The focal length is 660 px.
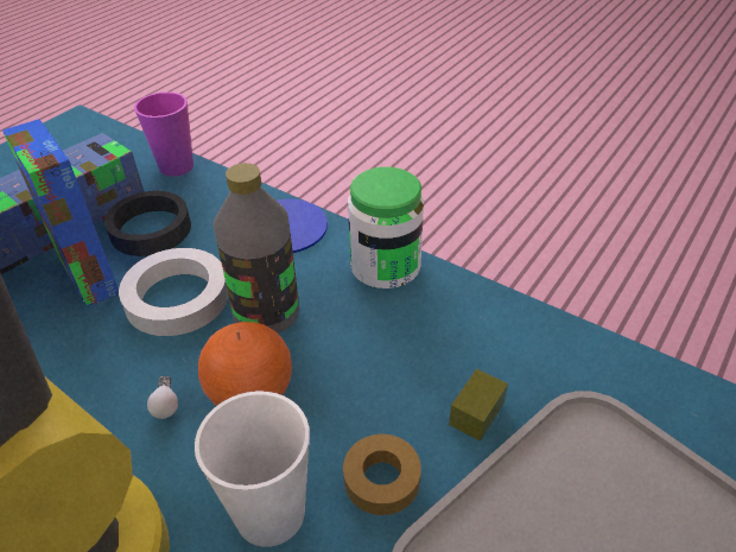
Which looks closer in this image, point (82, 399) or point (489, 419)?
point (489, 419)

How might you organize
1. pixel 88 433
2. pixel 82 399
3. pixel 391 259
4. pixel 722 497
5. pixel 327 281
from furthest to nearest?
pixel 327 281
pixel 391 259
pixel 82 399
pixel 722 497
pixel 88 433

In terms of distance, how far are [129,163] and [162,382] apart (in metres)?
0.325

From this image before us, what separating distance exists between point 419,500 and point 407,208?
0.905 feet

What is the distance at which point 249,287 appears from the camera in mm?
632

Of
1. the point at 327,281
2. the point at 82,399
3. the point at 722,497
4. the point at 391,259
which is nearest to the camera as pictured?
the point at 722,497

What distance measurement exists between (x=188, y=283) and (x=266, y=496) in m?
0.349

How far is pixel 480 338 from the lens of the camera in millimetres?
672

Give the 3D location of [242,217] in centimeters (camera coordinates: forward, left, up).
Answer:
(59.1, 11.1, 5.2)

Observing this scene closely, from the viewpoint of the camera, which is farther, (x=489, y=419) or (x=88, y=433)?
(x=489, y=419)

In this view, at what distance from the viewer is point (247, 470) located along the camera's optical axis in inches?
21.02

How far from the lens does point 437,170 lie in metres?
2.313

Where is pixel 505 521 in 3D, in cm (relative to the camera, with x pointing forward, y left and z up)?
(52.6, -10.9, -19.5)

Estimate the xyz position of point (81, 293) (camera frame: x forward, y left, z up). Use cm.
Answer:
(69.9, 30.2, -1.9)

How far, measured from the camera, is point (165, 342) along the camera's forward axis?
26.55 inches

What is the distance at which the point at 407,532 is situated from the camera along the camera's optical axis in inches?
20.17

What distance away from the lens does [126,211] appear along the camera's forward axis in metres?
0.815

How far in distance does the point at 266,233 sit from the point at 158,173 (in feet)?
1.209

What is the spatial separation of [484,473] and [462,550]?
6.8cm

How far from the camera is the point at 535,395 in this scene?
0.619 m

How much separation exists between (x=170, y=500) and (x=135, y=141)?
58.4cm

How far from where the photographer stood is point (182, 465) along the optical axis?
571mm
